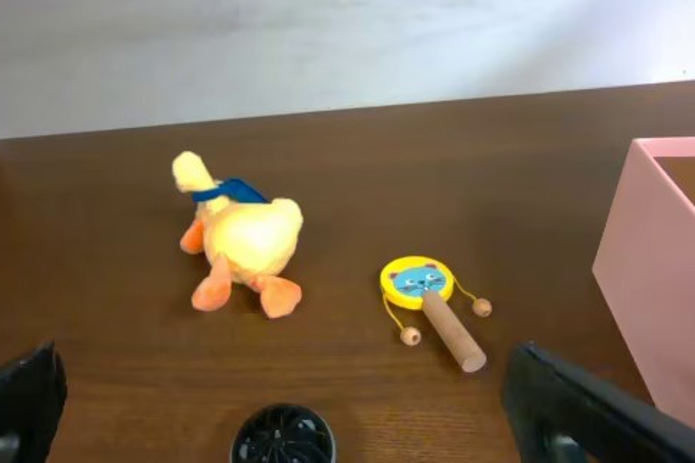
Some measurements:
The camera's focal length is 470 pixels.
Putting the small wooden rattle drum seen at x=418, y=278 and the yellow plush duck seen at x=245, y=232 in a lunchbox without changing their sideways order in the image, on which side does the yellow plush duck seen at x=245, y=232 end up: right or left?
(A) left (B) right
A
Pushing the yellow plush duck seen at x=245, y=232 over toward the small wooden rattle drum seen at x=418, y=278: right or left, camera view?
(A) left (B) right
B
